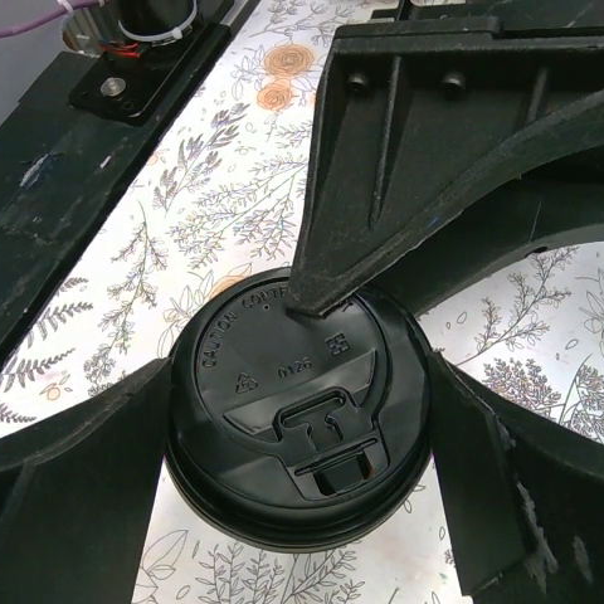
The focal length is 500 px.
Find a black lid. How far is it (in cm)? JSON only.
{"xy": [300, 447], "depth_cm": 13.4}
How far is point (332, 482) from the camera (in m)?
0.13
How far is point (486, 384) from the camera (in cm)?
26.2
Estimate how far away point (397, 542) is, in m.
0.23
